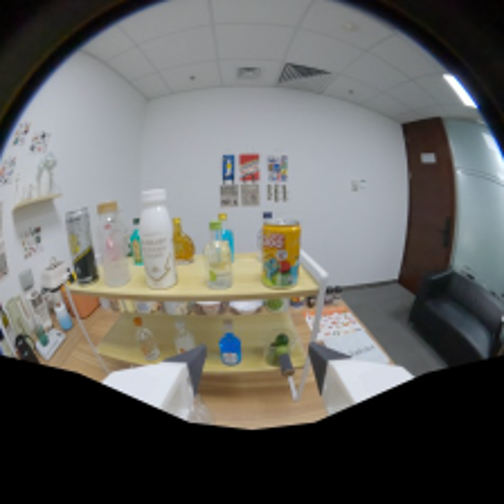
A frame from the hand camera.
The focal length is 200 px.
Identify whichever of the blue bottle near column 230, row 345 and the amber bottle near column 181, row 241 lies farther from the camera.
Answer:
The amber bottle
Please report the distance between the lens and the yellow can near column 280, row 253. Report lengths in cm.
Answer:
About 26.0 centimetres
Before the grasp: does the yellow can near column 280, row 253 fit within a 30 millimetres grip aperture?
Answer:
No
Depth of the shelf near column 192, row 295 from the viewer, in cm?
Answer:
About 26.4 centimetres
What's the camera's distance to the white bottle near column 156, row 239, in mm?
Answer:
About 255 millimetres
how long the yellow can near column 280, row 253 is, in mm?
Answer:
About 88 millimetres
